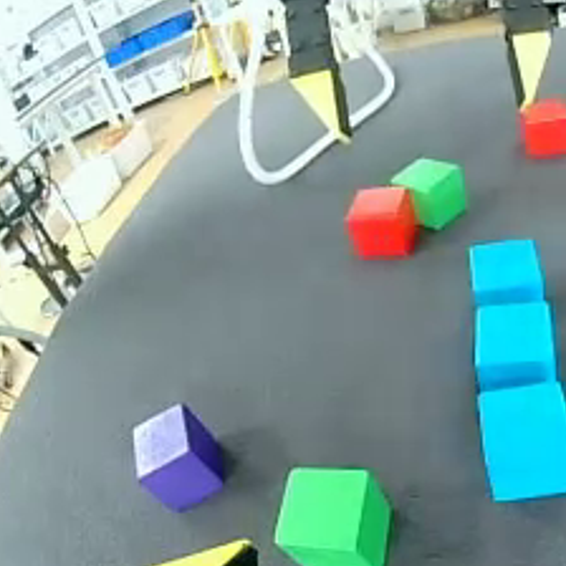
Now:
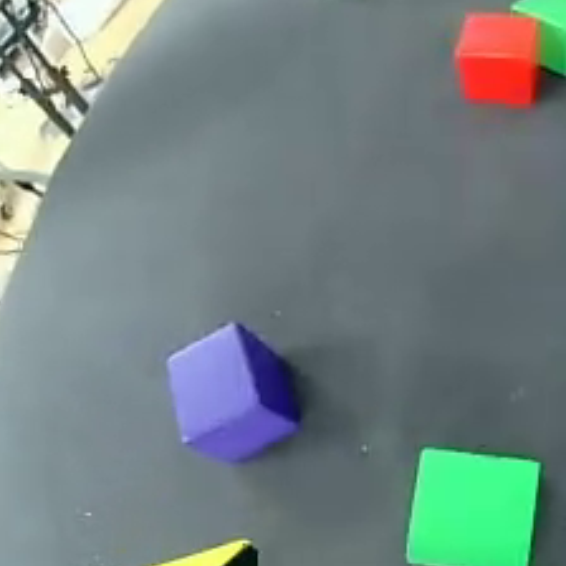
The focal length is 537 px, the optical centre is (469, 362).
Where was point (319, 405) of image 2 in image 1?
[240, 470]
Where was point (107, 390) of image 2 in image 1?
[90, 469]
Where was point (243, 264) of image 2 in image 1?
[197, 379]
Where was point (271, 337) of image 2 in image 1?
[209, 425]
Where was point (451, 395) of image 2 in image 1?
[332, 455]
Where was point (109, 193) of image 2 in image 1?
[102, 333]
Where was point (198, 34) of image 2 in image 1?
[174, 215]
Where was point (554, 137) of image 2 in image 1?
[423, 274]
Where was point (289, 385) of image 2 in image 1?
[219, 455]
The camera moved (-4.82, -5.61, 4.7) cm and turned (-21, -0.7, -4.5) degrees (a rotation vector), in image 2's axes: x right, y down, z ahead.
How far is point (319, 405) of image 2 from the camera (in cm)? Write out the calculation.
Same point in image 1: (240, 470)
Lens distortion: too large to triangulate
Depth by eye: about 17.3 cm
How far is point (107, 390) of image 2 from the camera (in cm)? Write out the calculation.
Same point in image 1: (90, 469)
Lens distortion: too large to triangulate
Depth by eye: about 18.7 cm
